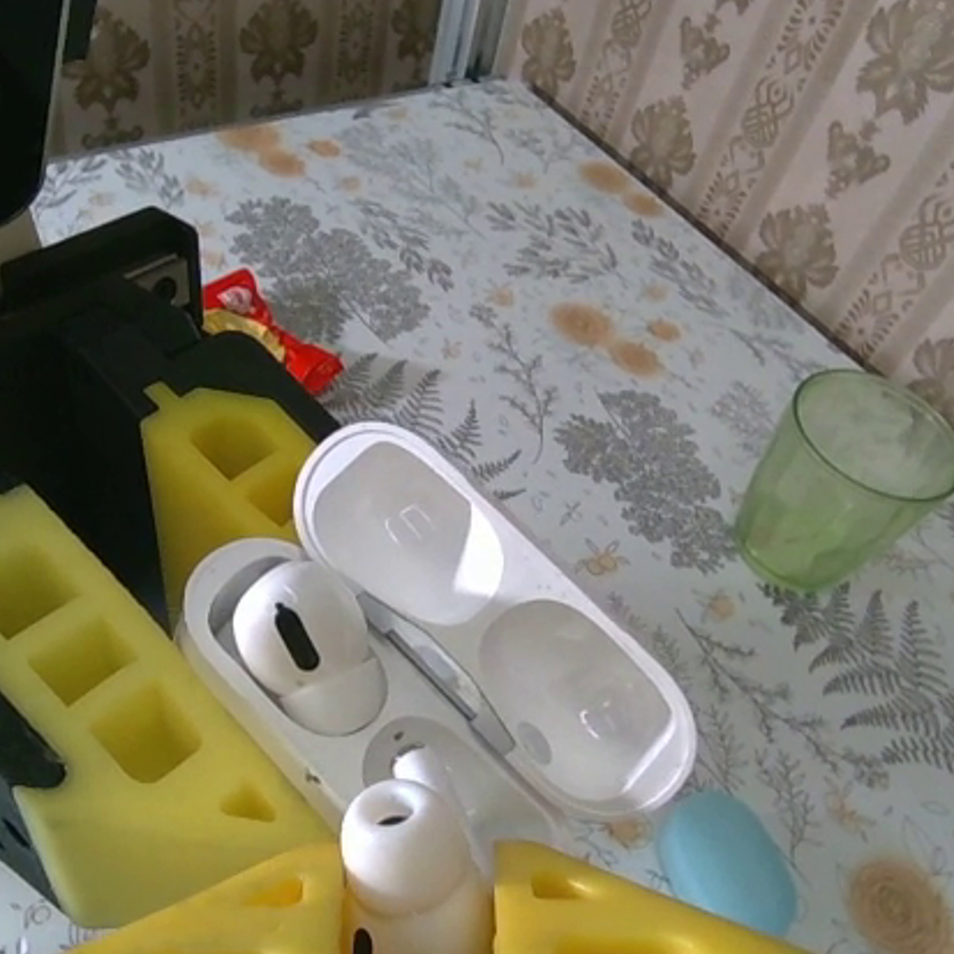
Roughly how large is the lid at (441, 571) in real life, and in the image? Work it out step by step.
Real span ~ 5.9 cm
Endpoints: (318, 448), (666, 796)
Apparent span = sqrt((666 - 318)**2 + (796 - 448)**2) = 492 px
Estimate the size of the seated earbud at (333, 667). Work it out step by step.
Real span ~ 2.1 cm
Endpoints: (254, 583), (376, 713)
Apparent span = sqrt((376 - 254)**2 + (713 - 583)**2) = 178 px
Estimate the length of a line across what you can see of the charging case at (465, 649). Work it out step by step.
Real span ~ 4.0 cm
Endpoints: (311, 803), (553, 562)
Apparent span = sqrt((553 - 311)**2 + (803 - 562)**2) = 342 px
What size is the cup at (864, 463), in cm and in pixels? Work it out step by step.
Real span ~ 10.8 cm
Endpoints: (802, 590), (902, 389)
Apparent span = sqrt((902 - 802)**2 + (590 - 389)**2) = 225 px
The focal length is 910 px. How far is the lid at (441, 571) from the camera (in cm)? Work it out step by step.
Distance from the camera = focal length * real span / apparent span = 910 * 5.9 / 492 = 10.9 cm
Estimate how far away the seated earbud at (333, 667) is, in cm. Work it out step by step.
Distance from the camera = focal length * real span / apparent span = 910 * 2.1 / 178 = 10.7 cm
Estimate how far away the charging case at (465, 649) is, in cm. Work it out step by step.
Distance from the camera = focal length * real span / apparent span = 910 * 4.0 / 342 = 10.6 cm
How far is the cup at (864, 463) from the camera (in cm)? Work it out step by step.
Distance from the camera = focal length * real span / apparent span = 910 * 10.8 / 225 = 43.7 cm
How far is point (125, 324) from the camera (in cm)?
13.4
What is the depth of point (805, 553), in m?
0.439
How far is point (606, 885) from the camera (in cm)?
7.9
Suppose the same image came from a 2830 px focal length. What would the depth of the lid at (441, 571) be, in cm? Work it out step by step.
Distance from the camera = focal length * real span / apparent span = 2830 * 5.9 / 492 = 33.9 cm
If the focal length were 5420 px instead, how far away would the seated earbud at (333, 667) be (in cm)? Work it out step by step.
Distance from the camera = focal length * real span / apparent span = 5420 * 2.1 / 178 = 63.9 cm
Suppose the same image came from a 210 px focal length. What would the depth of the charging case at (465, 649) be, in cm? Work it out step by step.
Distance from the camera = focal length * real span / apparent span = 210 * 4.0 / 342 = 2.5 cm
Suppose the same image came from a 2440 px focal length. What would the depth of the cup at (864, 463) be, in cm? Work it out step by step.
Distance from the camera = focal length * real span / apparent span = 2440 * 10.8 / 225 = 117.1 cm
